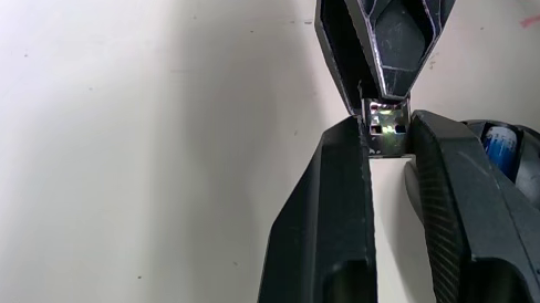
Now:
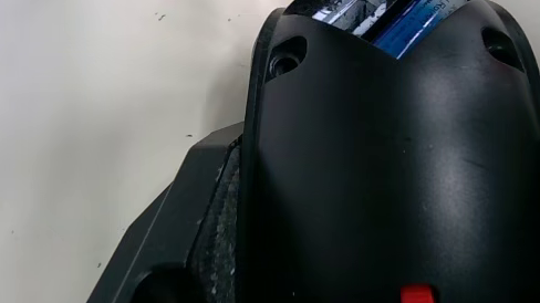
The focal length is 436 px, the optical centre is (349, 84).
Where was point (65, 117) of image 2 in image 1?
hidden
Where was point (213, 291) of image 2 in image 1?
on the gripper
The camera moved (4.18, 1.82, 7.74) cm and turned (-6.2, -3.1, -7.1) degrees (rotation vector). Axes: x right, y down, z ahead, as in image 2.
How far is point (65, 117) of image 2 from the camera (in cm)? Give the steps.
In image 1: hidden, so can't triangulate
Depth by eye ≈ 11.2 cm
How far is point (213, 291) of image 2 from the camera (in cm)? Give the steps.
In image 1: it moves with the camera, so can't triangulate
Depth by eye ≈ 6.1 cm
